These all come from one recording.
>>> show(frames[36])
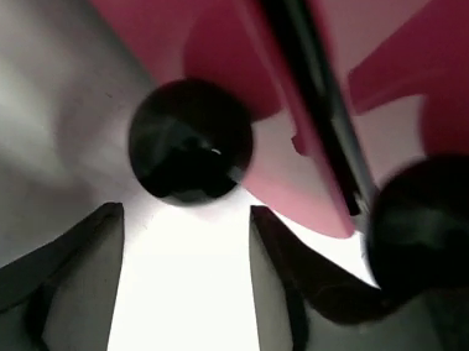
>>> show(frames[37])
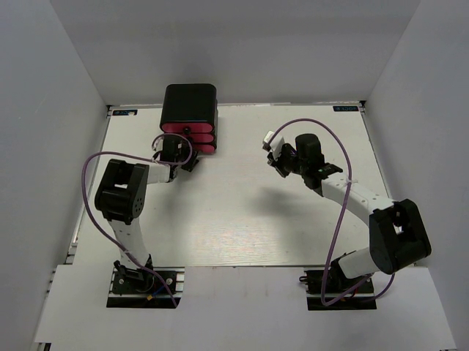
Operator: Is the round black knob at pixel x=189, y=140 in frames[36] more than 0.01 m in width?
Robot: Yep
